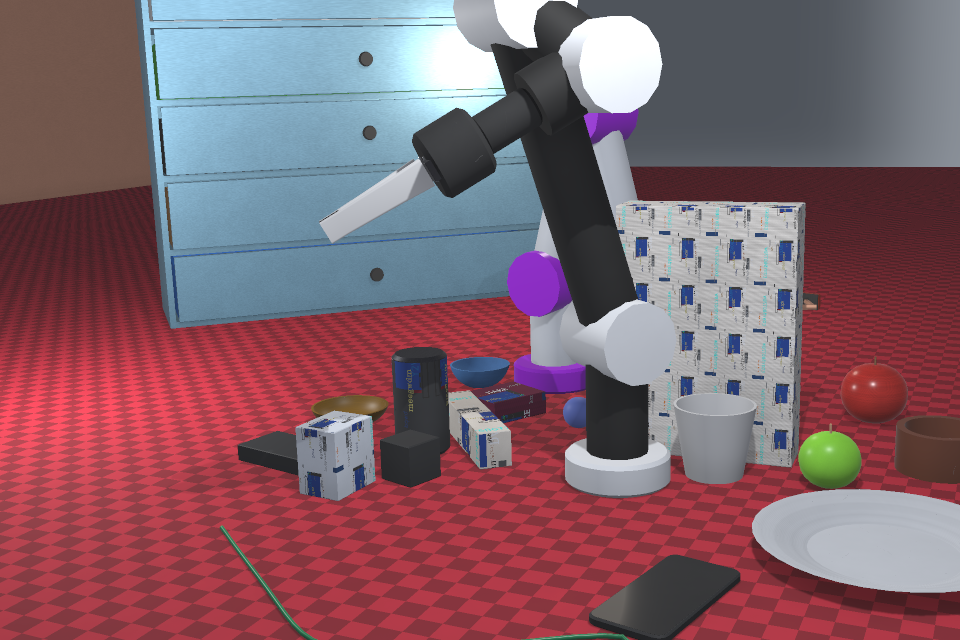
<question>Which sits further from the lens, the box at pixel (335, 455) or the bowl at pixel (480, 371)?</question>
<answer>bowl</answer>
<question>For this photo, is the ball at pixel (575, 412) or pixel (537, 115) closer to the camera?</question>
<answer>pixel (537, 115)</answer>
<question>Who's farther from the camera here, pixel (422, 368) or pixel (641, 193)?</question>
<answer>pixel (641, 193)</answer>
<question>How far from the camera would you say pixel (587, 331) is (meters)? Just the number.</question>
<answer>1.16</answer>
